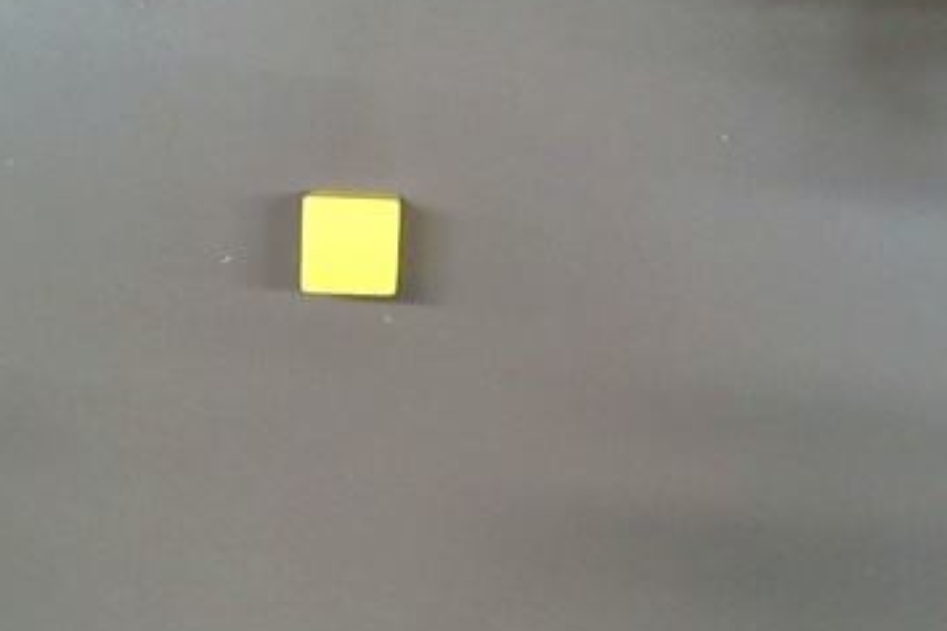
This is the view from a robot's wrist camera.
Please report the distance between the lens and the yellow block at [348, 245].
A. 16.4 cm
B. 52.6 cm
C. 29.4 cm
B
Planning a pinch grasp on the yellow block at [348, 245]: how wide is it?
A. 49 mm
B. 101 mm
A
